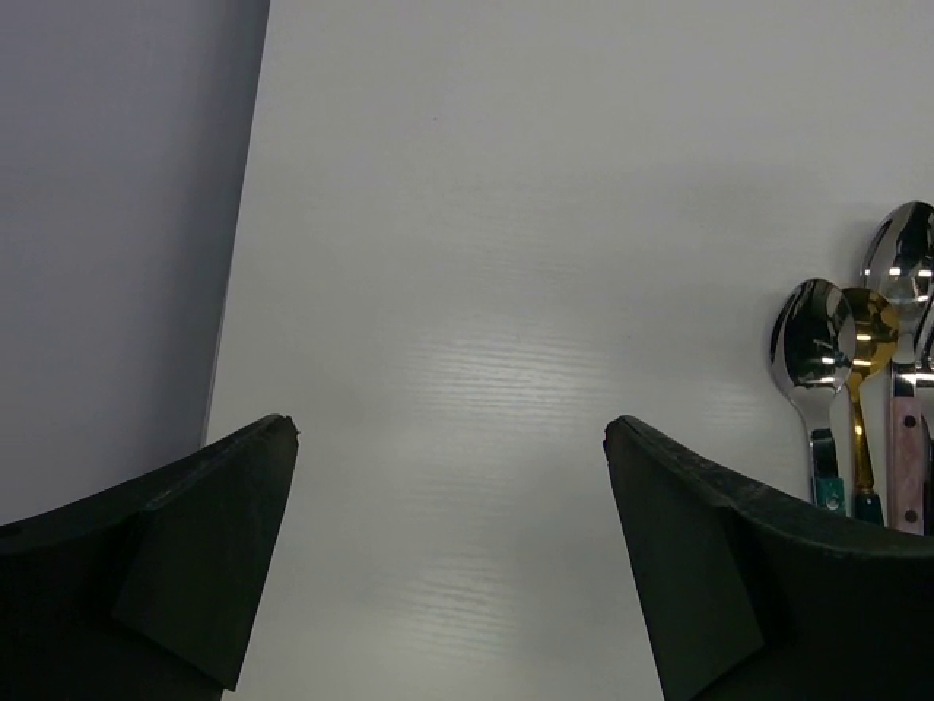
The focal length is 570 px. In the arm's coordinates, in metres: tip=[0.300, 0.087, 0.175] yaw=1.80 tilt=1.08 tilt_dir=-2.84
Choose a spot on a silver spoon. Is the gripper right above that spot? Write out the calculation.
Silver spoon: at (899, 256)
Spot straight below the gripper: (501, 443)
Offset right in the image ≈ 0.193 m
Offset up in the image ≈ 0.084 m
Image right, in the arm's axes = (cos(yaw), sin(yaw)) = (cos(1.80), sin(1.80)) = (-0.227, 0.974)
Image up, in the arm's axes = (-sin(yaw), cos(yaw)) = (-0.974, -0.227)
Move = offset right × image right + offset up × image up = 0.193 × (-0.227, 0.974) + 0.084 × (-0.974, -0.227) = (-0.126, 0.169) m
Goal = tip + move = (0.300, 0.087) + (-0.126, 0.169) = (0.174, 0.256) m
Length of the move = √((-0.126)² + 0.169²) = 0.211 m
Lined up (within 0.02 m)? 0.211 ≥ 0.02, so no
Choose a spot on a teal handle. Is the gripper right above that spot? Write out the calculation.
Teal handle: at (828, 488)
Spot straight below the gripper: (501, 443)
Offset right in the image ≈ 0.158 m
Offset up in the image ≈ -0.023 m
Image right, in the arm's axes = (cos(yaw), sin(yaw)) = (cos(1.80), sin(1.80)) = (-0.227, 0.974)
Image up, in the arm's axes = (-sin(yaw), cos(yaw)) = (-0.974, -0.227)
Move = offset right × image right + offset up × image up = 0.158 × (-0.227, 0.974) + (-0.023) × (-0.974, -0.227) = (-0.013, 0.159) m
Goal = tip + move = (0.300, 0.087) + (-0.013, 0.159) = (0.287, 0.246) m
Length of the move = √((-0.013)² + 0.159²) = 0.160 m
Lined up (within 0.02 m)? 0.160 ≥ 0.02, so no
